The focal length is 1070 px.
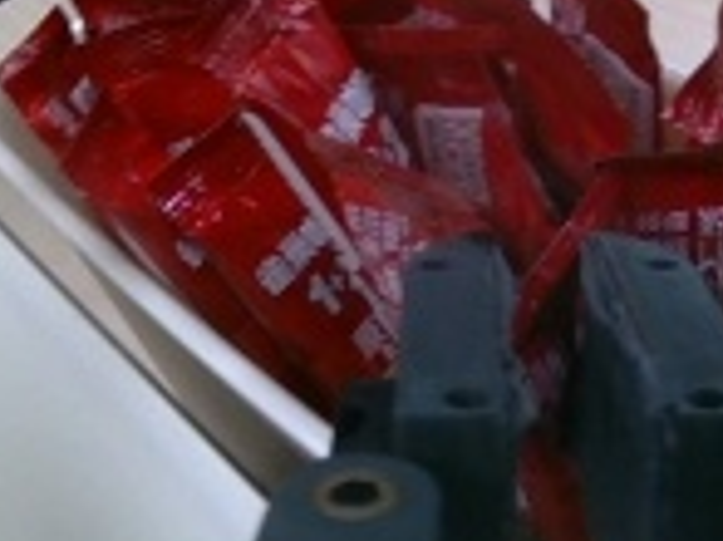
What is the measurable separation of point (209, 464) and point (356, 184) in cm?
4.2

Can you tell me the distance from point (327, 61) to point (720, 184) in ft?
0.201

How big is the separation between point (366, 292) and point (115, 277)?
37mm

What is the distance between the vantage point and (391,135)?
13.9 cm

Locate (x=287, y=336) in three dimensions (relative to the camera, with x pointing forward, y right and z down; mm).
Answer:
(149, -10, 9)

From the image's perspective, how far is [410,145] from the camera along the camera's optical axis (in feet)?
0.451

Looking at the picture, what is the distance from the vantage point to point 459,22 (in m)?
0.141

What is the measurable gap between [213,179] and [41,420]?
0.148ft

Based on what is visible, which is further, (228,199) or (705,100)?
(228,199)

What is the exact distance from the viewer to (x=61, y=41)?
6.85 inches

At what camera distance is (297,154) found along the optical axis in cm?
14.2

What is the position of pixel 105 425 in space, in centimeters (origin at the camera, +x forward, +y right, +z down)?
(15.6, -3.6, 2.2)

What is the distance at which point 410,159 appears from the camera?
13.8 centimetres

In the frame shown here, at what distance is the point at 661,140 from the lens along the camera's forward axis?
0.115 metres

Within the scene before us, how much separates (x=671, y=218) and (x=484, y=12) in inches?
1.97

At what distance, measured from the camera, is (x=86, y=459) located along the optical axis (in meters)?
0.153

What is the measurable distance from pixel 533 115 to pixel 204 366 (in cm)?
5.4

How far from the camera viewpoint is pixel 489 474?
7.5 cm

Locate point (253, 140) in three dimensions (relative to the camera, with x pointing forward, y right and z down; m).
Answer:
(0.147, -0.014, -0.018)
